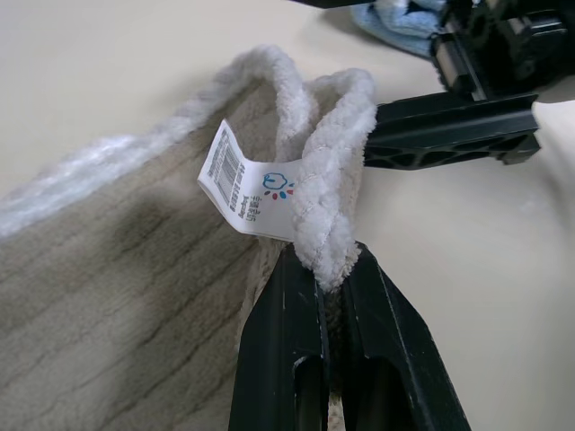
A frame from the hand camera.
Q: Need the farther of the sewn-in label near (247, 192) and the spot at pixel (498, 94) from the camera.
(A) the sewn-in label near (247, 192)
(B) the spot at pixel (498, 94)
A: B
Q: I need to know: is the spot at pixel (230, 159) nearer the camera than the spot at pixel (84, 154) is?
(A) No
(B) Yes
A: B
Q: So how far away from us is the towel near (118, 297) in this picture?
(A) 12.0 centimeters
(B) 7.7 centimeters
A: A
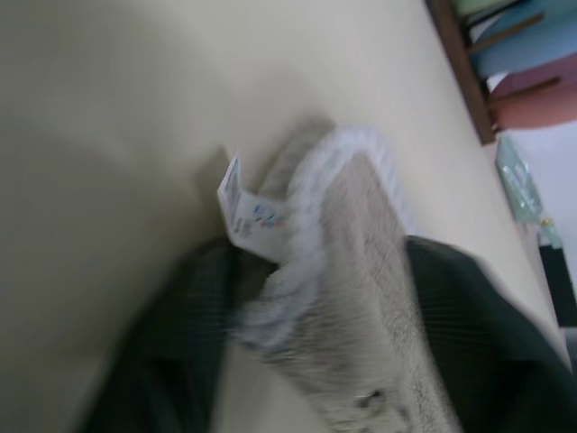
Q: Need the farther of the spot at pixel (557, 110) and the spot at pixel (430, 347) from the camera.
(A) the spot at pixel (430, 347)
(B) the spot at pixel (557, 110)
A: B
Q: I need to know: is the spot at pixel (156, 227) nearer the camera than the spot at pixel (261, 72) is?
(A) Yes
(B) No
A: A
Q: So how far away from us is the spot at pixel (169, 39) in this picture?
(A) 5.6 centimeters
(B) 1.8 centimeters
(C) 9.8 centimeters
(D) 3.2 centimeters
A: C
